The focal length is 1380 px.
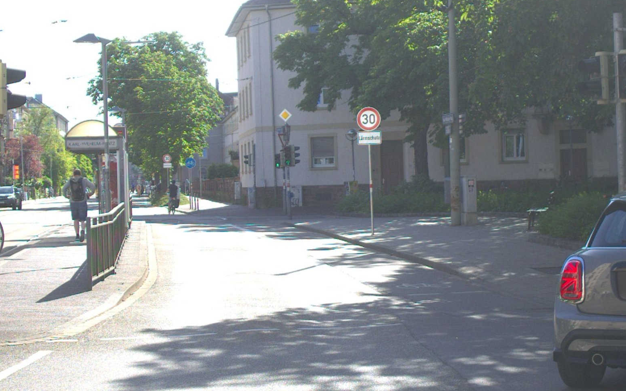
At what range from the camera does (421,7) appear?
4938 cm

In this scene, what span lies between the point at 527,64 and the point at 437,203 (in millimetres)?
21900

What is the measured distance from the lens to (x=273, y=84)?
230 ft

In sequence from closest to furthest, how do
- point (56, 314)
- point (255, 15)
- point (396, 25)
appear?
1. point (56, 314)
2. point (396, 25)
3. point (255, 15)

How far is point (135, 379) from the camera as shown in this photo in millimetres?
10592

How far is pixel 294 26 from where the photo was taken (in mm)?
69722

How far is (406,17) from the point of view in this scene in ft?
194

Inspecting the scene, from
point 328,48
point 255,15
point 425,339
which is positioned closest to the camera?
point 425,339

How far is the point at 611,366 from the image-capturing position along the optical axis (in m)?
8.90

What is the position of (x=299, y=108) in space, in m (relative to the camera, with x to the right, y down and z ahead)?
(-0.56, -3.56, 56.71)

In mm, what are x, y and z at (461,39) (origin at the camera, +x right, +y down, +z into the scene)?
(3961, -4139, 36842)

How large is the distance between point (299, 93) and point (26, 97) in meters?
55.5

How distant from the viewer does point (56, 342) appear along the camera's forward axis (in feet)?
42.3

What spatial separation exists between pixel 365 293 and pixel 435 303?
5.21ft

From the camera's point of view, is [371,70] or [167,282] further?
[371,70]

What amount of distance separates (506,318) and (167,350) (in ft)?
15.2

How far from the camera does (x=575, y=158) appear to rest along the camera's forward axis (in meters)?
64.2

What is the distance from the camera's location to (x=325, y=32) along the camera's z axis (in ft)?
214

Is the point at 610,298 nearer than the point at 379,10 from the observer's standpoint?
Yes

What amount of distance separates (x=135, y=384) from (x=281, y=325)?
4.24 m

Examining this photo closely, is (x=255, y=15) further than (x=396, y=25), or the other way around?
(x=255, y=15)

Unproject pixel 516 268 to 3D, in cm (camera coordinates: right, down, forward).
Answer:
(327, 117, 2230)

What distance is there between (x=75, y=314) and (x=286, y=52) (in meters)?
55.2
